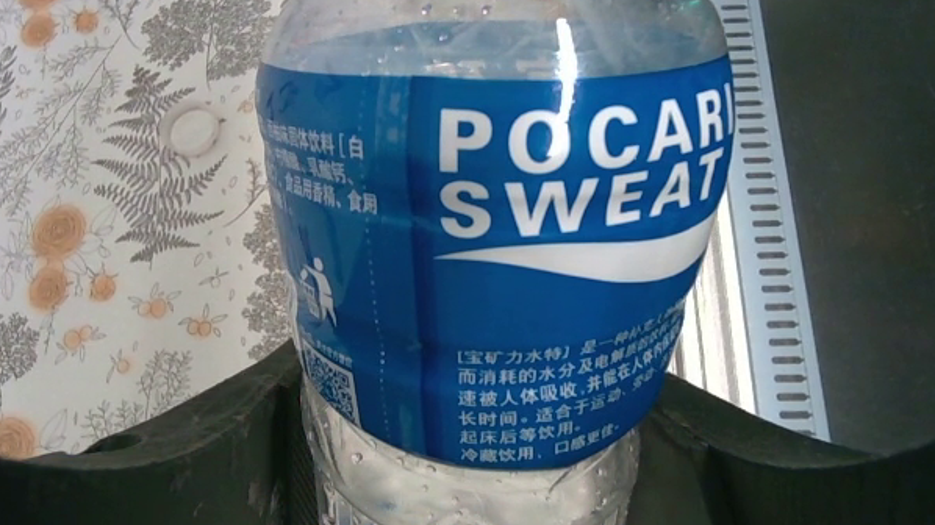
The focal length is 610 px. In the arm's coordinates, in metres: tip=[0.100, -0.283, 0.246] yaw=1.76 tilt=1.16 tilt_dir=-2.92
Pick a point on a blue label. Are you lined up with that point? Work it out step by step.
Blue label: pixel (493, 239)
Where the gripper would land if it went straight down: (463, 329)
Error right in the image: about 0.011 m
Error up in the image: about -0.005 m, after correcting for the viewing angle (in raw pixels, the point is above the landing spot)
Image right, in the arm's axes = (cos(yaw), sin(yaw)) = (cos(1.76), sin(1.76)) = (-0.188, 0.982)
Image up, in the arm's axes = (-sin(yaw), cos(yaw)) = (-0.982, -0.188)
Move = error right * image right + error up * image up = 0.011 * (-0.188, 0.982) + (-0.005) * (-0.982, -0.188) = (0.003, 0.012) m
New position = tip + move = (0.100, -0.283) + (0.003, 0.012) = (0.103, -0.271) m
Distance to move = sqrt(0.003^2 + 0.012^2) = 0.012 m
Lined up (within 0.02 m)? 0.012 < 0.02, so yes
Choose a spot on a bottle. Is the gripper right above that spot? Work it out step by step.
Bottle: pixel (493, 96)
Where the gripper would land if it went straight down: (463, 329)
Error right in the image: about 0.012 m
Error up in the image: about 0.007 m
Image right, in the arm's axes = (cos(yaw), sin(yaw)) = (cos(1.76), sin(1.76)) = (-0.188, 0.982)
Image up, in the arm's axes = (-sin(yaw), cos(yaw)) = (-0.982, -0.188)
Move = error right * image right + error up * image up = 0.012 * (-0.188, 0.982) + 0.007 * (-0.982, -0.188) = (-0.009, 0.010) m
New position = tip + move = (0.100, -0.283) + (-0.009, 0.010) = (0.091, -0.273) m
Distance to move = sqrt((-0.009)^2 + 0.010^2) = 0.013 m
Lined up (within 0.02 m)? 0.013 < 0.02, so yes
